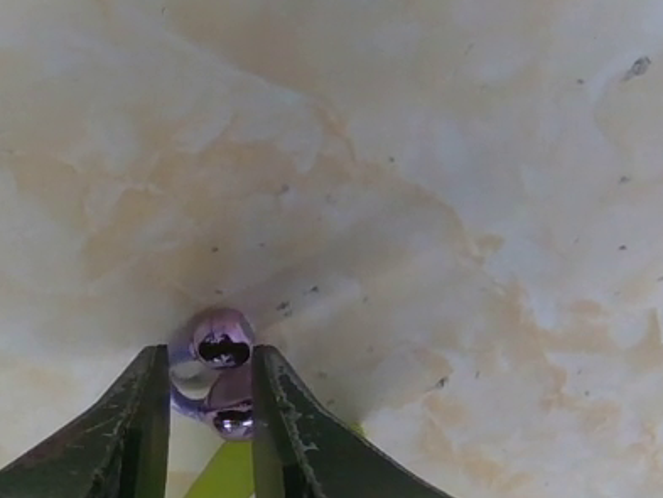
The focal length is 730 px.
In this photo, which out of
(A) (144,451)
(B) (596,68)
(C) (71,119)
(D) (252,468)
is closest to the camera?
(A) (144,451)

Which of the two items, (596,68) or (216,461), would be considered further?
(216,461)

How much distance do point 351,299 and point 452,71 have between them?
0.053 metres

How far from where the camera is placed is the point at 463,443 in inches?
8.05

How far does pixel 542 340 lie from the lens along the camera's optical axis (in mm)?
189

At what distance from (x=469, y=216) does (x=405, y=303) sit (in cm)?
2.4

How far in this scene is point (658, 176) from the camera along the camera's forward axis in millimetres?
168

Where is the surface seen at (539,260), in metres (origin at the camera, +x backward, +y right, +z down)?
(-0.172, 0.046, 0.003)

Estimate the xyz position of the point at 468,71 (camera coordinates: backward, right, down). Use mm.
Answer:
(-138, 24, -32)

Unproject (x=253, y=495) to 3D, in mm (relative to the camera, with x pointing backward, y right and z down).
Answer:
(-161, -18, 55)

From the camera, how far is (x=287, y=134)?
13.4 cm

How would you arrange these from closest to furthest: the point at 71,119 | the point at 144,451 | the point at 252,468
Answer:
the point at 144,451 < the point at 71,119 < the point at 252,468

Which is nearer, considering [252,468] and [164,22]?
[164,22]

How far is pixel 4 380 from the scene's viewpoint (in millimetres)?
146

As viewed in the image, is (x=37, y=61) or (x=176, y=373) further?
(x=176, y=373)

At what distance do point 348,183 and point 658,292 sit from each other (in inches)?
3.66

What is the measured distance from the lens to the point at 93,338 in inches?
5.77

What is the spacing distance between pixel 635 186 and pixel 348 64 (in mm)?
75

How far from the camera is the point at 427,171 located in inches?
5.83

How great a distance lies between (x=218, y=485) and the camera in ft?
0.561

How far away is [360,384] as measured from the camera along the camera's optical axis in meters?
0.179

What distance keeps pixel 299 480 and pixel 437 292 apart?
9.3 centimetres

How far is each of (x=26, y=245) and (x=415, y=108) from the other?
7.7cm
